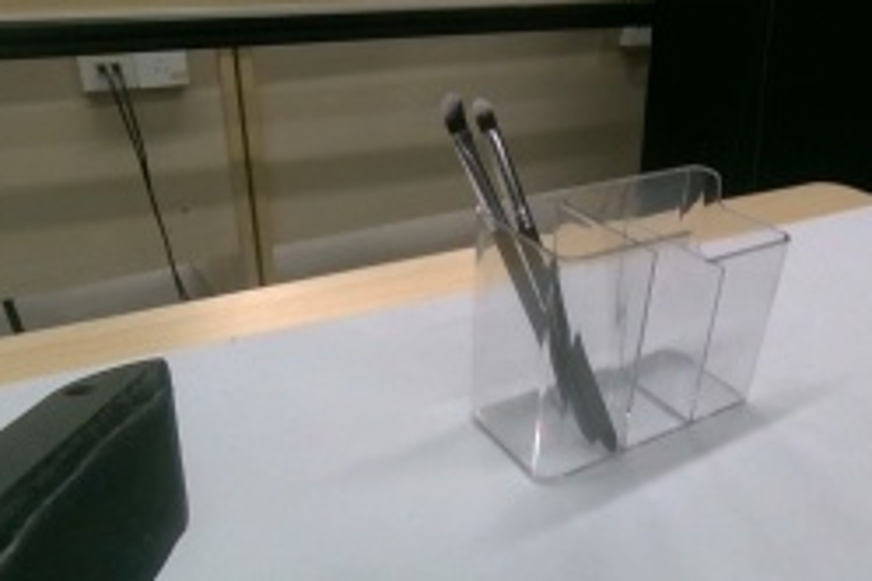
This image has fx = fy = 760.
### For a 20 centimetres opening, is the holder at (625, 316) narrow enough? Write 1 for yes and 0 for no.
1

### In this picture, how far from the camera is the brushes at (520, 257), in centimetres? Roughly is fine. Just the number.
28

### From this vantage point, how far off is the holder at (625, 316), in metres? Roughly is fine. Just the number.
0.29

